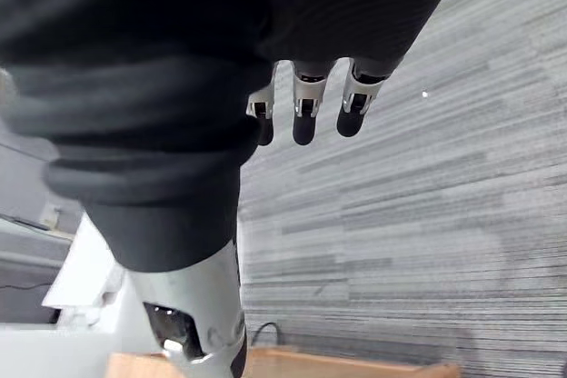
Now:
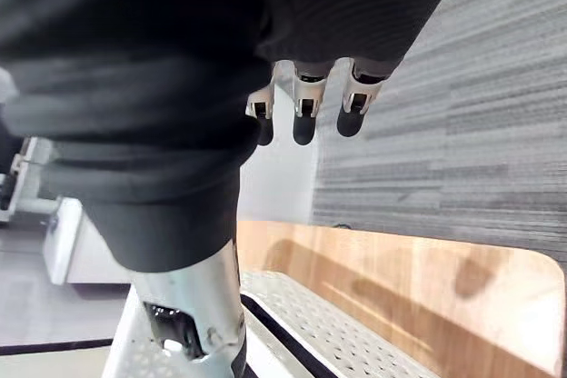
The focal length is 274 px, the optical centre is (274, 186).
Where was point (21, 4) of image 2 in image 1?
on the gripper
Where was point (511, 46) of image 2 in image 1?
[378, 160]
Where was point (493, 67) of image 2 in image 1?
[368, 176]
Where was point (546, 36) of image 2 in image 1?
[400, 153]
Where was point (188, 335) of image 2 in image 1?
on the gripper
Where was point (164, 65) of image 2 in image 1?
on the gripper
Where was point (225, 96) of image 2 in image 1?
on the gripper
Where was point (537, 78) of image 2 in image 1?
[399, 185]
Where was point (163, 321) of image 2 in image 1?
on the gripper
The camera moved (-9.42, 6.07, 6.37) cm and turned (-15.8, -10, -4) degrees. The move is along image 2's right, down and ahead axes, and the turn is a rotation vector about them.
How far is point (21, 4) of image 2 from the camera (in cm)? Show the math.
Match in image 1: it moves with the camera, so can't triangulate
Estimated depth ~ 3.5 cm
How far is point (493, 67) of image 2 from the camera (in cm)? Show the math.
Match in image 1: (368, 176)
Lens distortion: small
With the camera's turn undone = (368, 176) rotated by (15.8, 10, 4) degrees = (435, 103)
Disparity in x = 435 - 493 = -58 px
Pixels from centre = 435 - 274 = 161 px
Depth = (focal length * move right - pixels from centre * move ahead) / disparity = (274 * (-9.42) - 161 * 6.37) / (-58) = (-2581.08 - 1025.57) / (-58) = -3606.65 / (-58) = 62.2 cm
